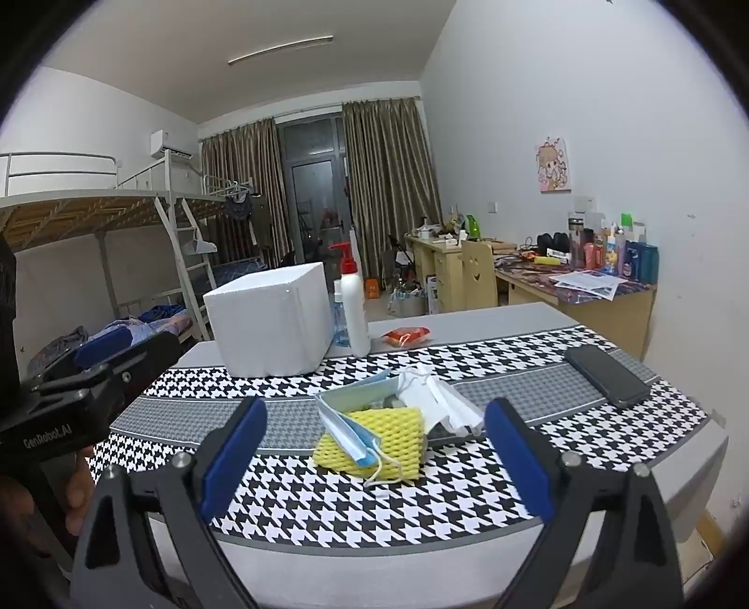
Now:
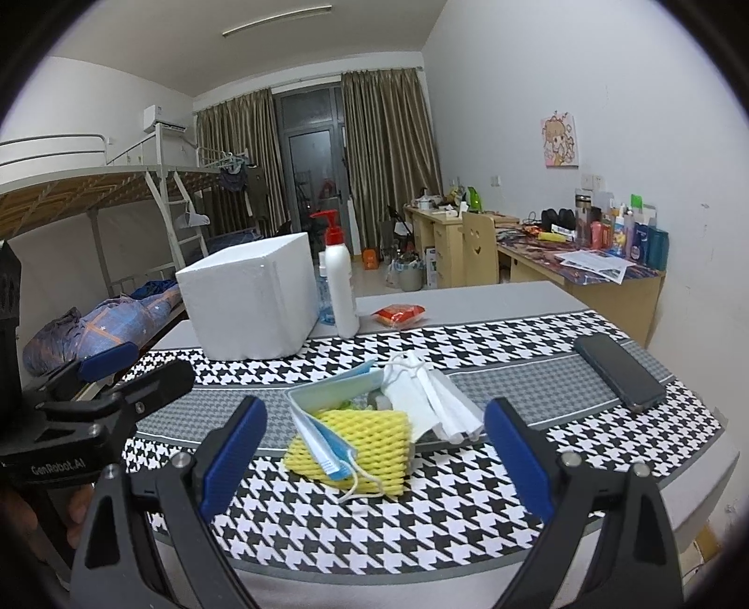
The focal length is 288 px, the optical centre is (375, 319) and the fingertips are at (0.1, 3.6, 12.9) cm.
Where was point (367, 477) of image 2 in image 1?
[390, 461]
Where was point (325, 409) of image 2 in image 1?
[349, 411]
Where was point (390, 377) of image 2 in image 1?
[403, 384]
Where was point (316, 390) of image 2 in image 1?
[340, 394]
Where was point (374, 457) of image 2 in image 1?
[393, 447]
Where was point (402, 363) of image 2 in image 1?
[413, 372]
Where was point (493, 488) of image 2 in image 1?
[495, 472]
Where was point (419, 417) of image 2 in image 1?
[429, 414]
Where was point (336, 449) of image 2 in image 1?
[363, 439]
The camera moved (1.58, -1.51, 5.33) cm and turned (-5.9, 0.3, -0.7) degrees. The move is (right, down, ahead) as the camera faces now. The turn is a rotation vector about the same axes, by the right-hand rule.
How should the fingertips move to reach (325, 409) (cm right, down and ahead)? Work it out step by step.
Match in image 1: (349, 411)
Lens distortion: small
Without the rotation = (349, 411) rotated by (5.9, -0.3, 0.7) degrees = (347, 379)
Disparity in y = 379 - 409 = -30 px
Pixels from centre = 379 - 319 = 60 px
Depth = (focal length * move down - pixels from centre * move ahead) / disparity = (288 * (-1.51) - 60 * 5.33) / (-30) = (-434.88 - 319.8) / (-30) = -754.68 / (-30) = 25.2 cm
Right of the camera ~ -4.5 cm
Down from the camera ~ 8.3 cm
Offset = (right, down, depth) - fingertips = (-4.5, 8.3, 25.2) - (0.1, 3.6, 12.9) = (-4.6, 4.7, 12.3) cm
Is that point where the fingertips would close? no
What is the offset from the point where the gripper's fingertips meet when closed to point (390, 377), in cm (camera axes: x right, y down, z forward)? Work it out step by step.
Match in image 1: (403, 384)
Lens distortion: small
Without the rotation = (403, 384) rotated by (5.9, -0.3, 0.7) degrees = (400, 354)
Disparity in y = 354 - 377 = -23 px
Pixels from centre = 354 - 319 = 35 px
Depth = (focal length * move down - pixels from centre * move ahead) / disparity = (288 * (-1.51) - 35 * 5.33) / (-23) = (-434.88 - 186.55) / (-23) = -621.43 / (-23) = 27.0 cm
Right of the camera ~ 1.4 cm
Down from the camera ~ 5.6 cm
Offset = (right, down, depth) - fingertips = (1.4, 5.6, 27.0) - (0.1, 3.6, 12.9) = (1.3, 2.0, 14.1) cm
Is that point where the fingertips would close? no
